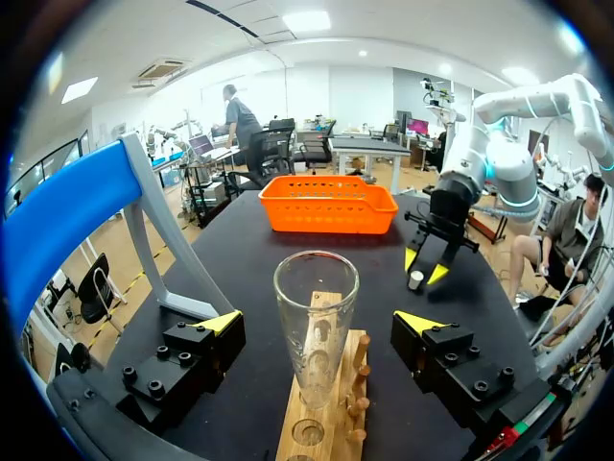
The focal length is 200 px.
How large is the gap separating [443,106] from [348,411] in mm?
2490

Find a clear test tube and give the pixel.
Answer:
(316, 322)

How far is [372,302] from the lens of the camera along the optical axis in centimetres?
29.3

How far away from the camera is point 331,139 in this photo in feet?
6.536

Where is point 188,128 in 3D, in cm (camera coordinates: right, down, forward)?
(-179.9, -157.5, 211.8)

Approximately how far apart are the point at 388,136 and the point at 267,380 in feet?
16.209

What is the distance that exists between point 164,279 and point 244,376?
274mm

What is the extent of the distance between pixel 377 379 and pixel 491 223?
3.026 metres

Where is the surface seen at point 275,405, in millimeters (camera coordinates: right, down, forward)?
(-46, 184, 168)

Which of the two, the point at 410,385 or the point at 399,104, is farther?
the point at 399,104

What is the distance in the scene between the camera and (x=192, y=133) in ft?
7.416

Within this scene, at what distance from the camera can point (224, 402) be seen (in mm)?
163

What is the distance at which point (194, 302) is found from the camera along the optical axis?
10.72 inches

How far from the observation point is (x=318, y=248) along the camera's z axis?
0.405 meters

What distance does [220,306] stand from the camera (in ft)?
0.772

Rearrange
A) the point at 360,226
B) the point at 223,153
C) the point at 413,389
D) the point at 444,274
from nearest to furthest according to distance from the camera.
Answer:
the point at 413,389
the point at 444,274
the point at 360,226
the point at 223,153

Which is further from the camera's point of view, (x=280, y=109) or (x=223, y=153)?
(x=280, y=109)

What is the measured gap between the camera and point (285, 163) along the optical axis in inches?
71.16
